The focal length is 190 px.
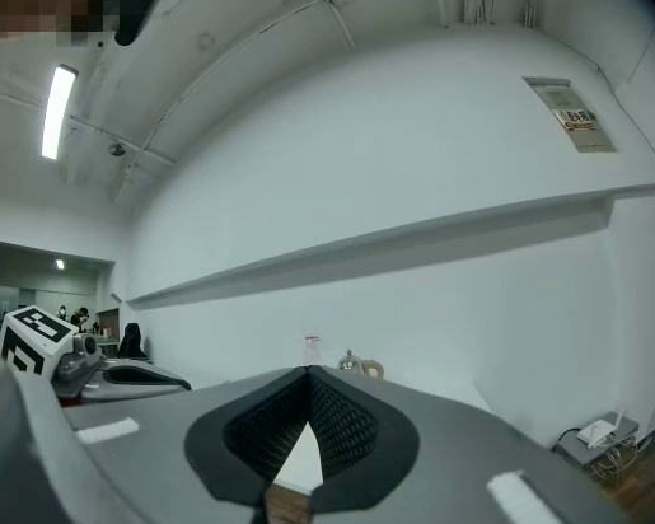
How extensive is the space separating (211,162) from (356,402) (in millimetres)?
1873

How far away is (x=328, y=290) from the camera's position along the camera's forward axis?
3.164ft

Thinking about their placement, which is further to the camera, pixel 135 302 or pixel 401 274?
pixel 135 302

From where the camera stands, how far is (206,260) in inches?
45.24

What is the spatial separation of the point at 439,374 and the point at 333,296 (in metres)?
0.609

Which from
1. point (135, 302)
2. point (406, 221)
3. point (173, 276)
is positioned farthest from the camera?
point (135, 302)

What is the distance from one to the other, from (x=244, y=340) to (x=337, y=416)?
124.2cm

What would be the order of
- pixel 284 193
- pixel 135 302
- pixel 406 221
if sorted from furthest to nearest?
pixel 135 302 → pixel 284 193 → pixel 406 221

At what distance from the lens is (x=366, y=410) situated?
0.062 m

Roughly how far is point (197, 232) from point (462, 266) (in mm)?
1655

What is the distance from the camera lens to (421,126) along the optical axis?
774 millimetres

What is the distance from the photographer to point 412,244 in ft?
2.800

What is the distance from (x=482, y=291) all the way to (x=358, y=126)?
38.85 inches

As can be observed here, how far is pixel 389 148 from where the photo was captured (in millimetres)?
812

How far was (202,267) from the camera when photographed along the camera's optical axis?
3.790 ft

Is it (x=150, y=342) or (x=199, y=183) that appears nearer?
(x=199, y=183)

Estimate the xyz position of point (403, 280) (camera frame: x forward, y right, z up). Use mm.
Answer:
(839, 346, -81)

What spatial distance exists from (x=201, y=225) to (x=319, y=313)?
1085mm

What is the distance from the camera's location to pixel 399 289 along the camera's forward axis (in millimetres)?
839

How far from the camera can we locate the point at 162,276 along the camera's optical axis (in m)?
1.415

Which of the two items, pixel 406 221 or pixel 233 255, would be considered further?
pixel 233 255

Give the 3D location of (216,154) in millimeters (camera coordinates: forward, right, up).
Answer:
(1362, -912, 924)

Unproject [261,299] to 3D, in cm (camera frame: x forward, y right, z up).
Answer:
(111.1, -40.4, -22.8)
